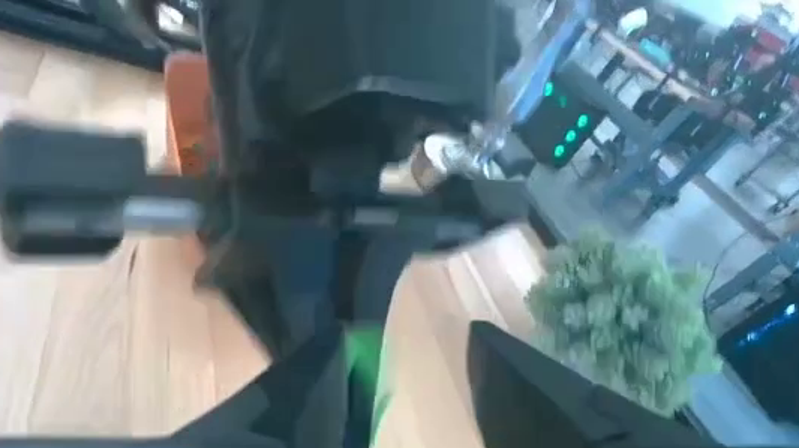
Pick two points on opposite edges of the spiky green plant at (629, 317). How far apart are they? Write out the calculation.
True span: about 14.4 cm
Edges: (544, 275), (720, 363)
Apparent span = sqrt((720 - 544)^2 + (363 - 275)^2) = 197 px
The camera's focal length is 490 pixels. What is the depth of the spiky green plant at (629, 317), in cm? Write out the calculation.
Distance from the camera = focal length * true span / apparent span = 490 * 14.4 / 197 = 35.8 cm
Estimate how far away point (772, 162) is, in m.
2.938
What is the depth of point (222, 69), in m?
0.168
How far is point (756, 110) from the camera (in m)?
2.969
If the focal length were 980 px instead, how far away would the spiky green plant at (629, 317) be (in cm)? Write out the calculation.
Distance from the camera = focal length * true span / apparent span = 980 * 14.4 / 197 = 71.6 cm
